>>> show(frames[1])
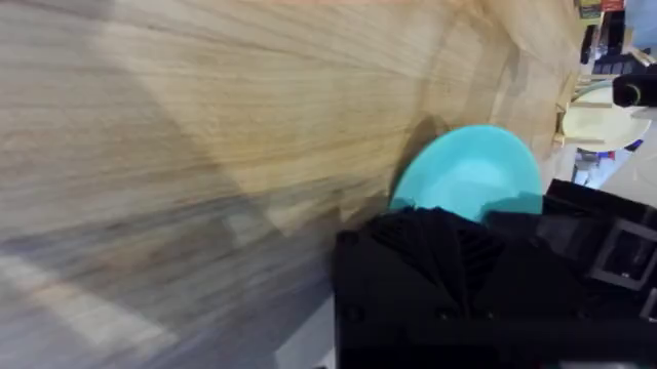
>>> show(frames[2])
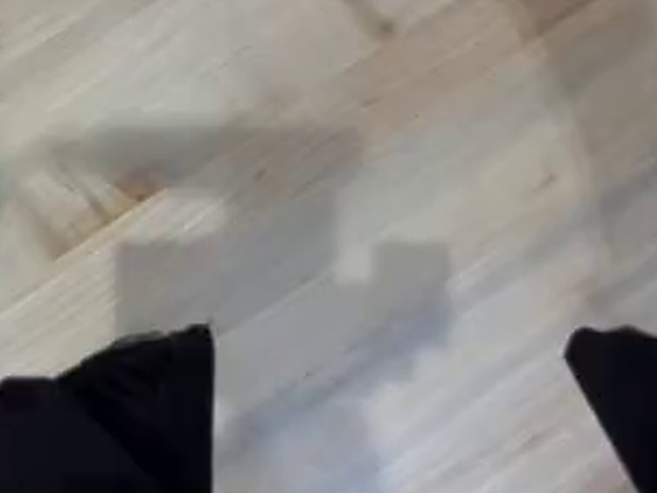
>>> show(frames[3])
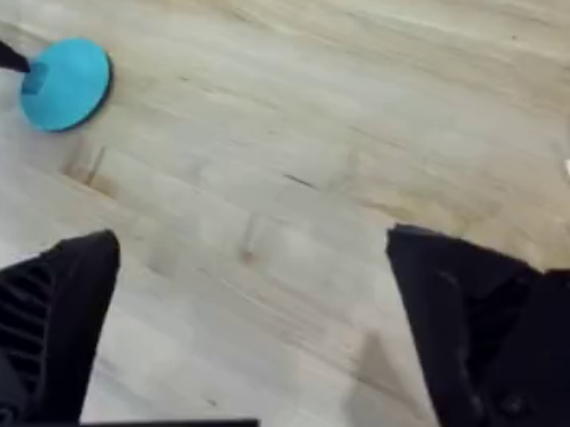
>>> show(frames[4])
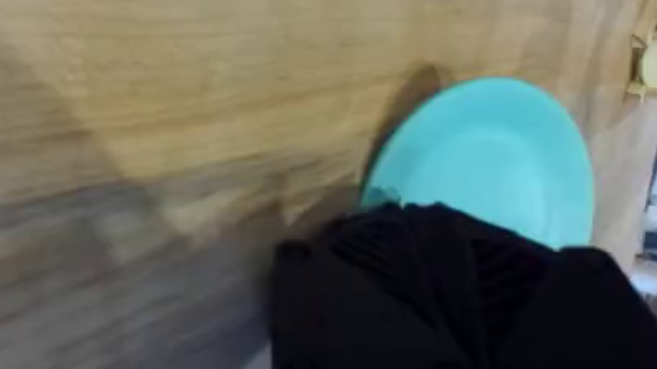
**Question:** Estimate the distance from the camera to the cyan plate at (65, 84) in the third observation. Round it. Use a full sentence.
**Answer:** The cyan plate at (65, 84) in the third observation has a depth from the camera of 25 inches.

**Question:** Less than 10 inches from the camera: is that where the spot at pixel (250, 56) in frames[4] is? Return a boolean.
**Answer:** true

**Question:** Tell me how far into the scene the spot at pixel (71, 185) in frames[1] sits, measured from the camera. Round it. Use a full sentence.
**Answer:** The spot at pixel (71, 185) in frames[1] has a depth from the camera of 3 inches.

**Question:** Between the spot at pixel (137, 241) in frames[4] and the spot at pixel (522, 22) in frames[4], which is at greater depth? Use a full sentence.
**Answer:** Of the spot at pixel (137, 241) in frames[4] and the spot at pixel (522, 22) in frames[4], the one with the larger depth is the spot at pixel (522, 22) in frames[4].

